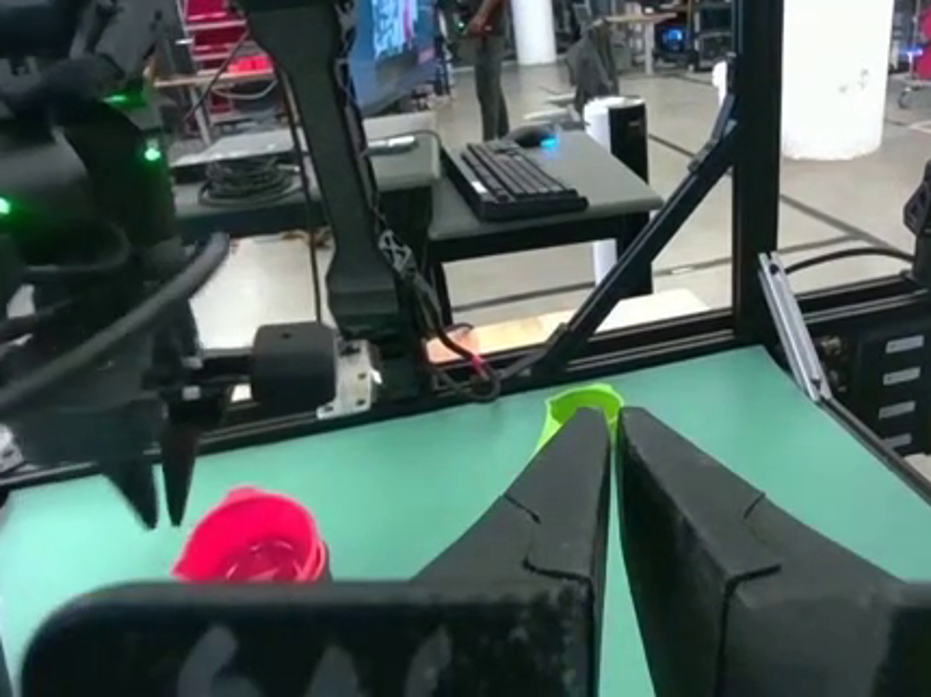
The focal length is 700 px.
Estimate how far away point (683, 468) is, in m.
0.08
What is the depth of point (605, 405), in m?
0.61
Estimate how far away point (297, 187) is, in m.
0.99
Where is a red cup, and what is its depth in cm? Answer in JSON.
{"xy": [254, 542], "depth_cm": 43.4}
